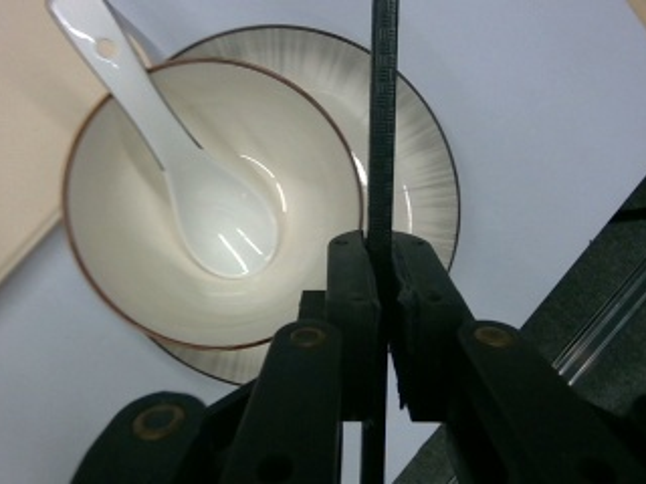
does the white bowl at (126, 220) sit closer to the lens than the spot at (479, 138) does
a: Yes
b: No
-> a
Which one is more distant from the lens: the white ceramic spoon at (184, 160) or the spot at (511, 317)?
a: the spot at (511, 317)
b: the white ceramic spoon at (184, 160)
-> a
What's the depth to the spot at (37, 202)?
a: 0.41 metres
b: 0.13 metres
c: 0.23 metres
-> c
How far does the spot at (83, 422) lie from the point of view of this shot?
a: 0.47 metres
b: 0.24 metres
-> b
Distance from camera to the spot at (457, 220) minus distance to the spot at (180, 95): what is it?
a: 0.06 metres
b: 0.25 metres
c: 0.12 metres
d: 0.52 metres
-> a
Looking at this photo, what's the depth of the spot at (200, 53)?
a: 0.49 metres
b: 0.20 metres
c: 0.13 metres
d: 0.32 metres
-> b
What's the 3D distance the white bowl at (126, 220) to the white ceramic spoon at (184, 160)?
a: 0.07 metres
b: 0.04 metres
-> b
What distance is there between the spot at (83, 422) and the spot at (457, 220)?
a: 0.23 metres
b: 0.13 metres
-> a
